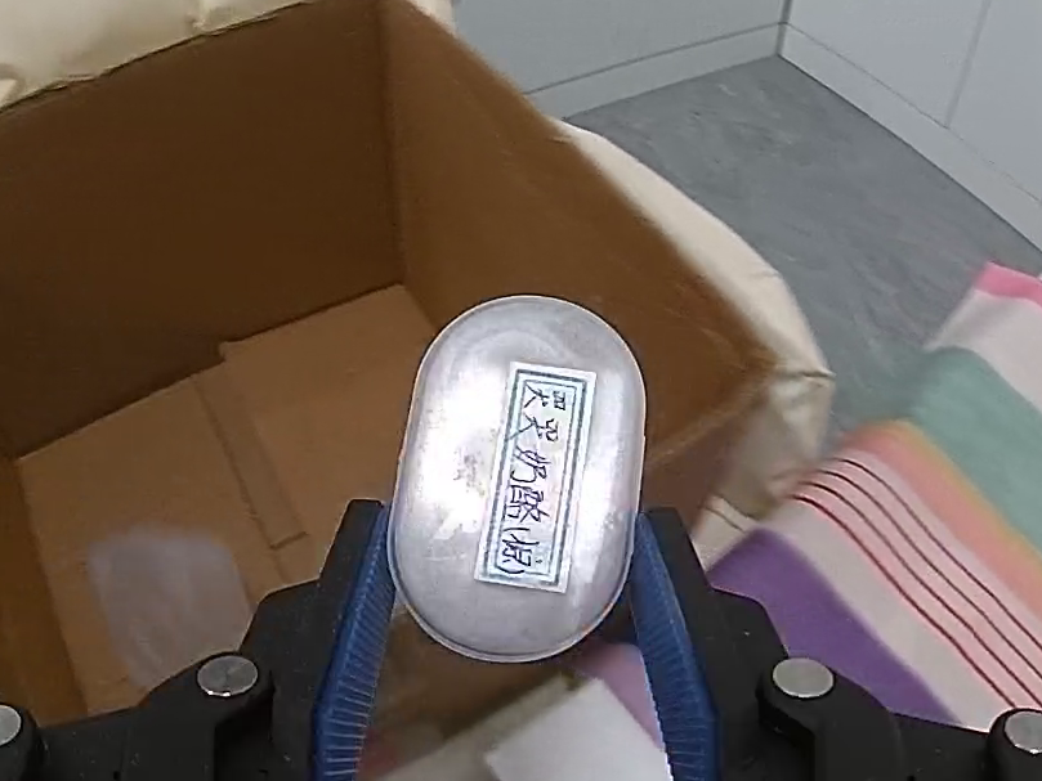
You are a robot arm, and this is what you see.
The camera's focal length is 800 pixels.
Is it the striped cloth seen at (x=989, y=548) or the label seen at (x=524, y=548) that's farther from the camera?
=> The striped cloth.
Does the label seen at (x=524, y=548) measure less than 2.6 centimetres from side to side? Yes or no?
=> Yes.
